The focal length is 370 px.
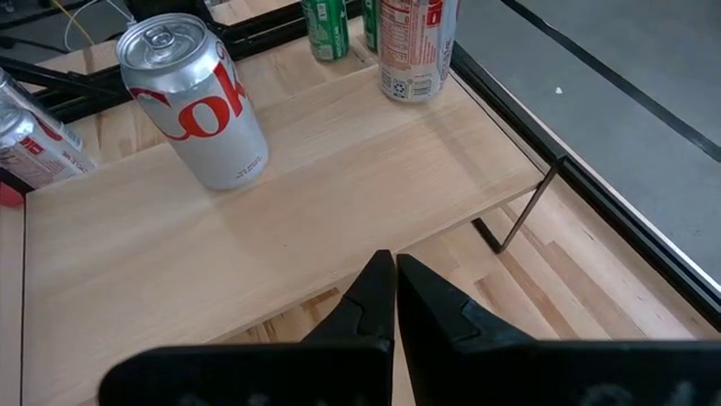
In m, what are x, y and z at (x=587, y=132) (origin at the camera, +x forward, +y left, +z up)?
(1.580, -0.959, 0.307)

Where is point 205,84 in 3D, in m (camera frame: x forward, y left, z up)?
(0.227, 0.101, 0.074)

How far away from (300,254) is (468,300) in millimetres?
215

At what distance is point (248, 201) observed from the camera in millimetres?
303

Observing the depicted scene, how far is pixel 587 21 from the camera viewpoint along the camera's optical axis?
1971 mm

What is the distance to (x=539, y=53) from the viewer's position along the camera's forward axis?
186.1 centimetres

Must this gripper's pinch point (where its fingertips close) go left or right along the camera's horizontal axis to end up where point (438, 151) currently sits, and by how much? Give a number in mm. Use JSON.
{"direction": "right", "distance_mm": 51}

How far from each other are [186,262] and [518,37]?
211.9 cm

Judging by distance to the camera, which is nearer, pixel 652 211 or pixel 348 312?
pixel 348 312

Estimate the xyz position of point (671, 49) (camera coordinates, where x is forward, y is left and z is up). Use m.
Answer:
(1.822, -1.534, 0.775)

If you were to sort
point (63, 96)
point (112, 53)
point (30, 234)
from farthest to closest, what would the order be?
point (112, 53)
point (63, 96)
point (30, 234)

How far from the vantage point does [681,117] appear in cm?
159.4

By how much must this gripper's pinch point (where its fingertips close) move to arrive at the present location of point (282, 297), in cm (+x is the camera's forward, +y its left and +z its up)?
(15.0, 7.1, -4.9)

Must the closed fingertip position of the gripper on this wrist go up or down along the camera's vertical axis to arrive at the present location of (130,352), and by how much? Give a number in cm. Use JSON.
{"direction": "down", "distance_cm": 8.3}

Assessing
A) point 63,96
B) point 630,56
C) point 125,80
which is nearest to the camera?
point 125,80

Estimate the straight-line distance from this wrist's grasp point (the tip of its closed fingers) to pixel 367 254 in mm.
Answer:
164

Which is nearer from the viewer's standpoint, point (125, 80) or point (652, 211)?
point (125, 80)

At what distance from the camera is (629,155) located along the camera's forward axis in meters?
1.508

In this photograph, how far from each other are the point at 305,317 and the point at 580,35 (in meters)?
2.187

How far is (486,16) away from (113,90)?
6.654 ft

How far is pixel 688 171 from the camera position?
1.450 meters

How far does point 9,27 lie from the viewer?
2153 mm

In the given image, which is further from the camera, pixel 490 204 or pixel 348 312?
pixel 490 204

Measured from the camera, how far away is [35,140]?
417mm

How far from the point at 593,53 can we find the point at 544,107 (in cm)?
49.1

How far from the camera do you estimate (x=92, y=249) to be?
28.7cm

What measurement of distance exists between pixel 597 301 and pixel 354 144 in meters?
0.308
